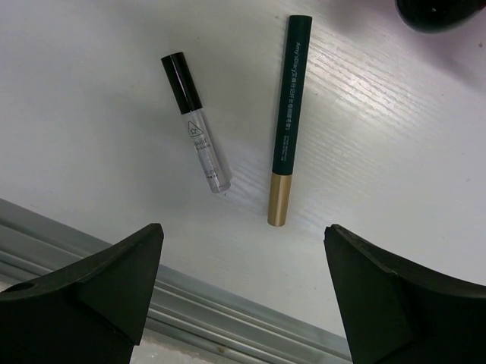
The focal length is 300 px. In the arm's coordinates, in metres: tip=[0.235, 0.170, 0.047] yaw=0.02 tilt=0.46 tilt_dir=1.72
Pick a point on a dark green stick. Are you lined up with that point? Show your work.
Dark green stick: pixel (287, 121)
Spot straight below the gripper: (249, 180)
Gap right in the image ≈ 0.023 m
Gap up in the image ≈ 0.044 m
Image right, in the arm's axes = (cos(yaw), sin(yaw)) = (cos(0.02), sin(0.02)) = (1.000, 0.020)
Image up, in the arm's axes = (-sin(yaw), cos(yaw)) = (-0.020, 1.000)
Move = gap right × image right + gap up × image up = 0.023 × (1.000, 0.020) + 0.044 × (-0.020, 1.000) = (0.022, 0.044) m
New position = tip + move = (0.235, 0.170) + (0.022, 0.044) = (0.257, 0.214) m
Distance to move = √(0.022² + 0.044²) = 0.049 m
Lined up (within 0.02 m)? 0.049 ≥ 0.02, so no
